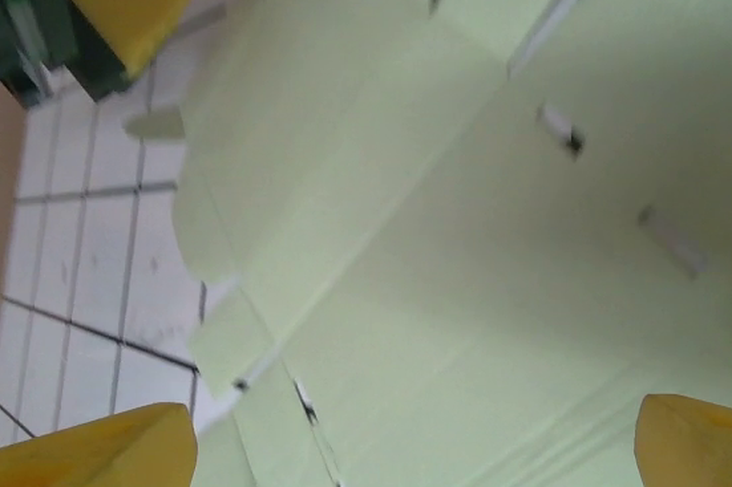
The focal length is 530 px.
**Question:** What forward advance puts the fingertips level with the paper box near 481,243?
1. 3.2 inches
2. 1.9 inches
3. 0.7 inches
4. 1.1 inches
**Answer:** 1

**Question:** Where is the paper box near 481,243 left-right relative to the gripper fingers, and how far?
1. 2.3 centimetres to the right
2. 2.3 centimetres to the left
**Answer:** 1

